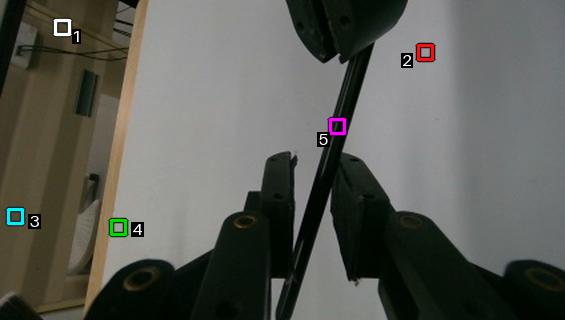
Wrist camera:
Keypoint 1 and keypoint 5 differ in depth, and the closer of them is keypoint 5.
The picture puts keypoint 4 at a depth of 36.5 centimetres.
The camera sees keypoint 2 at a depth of 17.4 centimetres.
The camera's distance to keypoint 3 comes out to 108.2 centimetres.
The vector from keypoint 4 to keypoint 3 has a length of 108.3 centimetres.
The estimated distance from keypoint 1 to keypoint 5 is 165.3 centimetres.
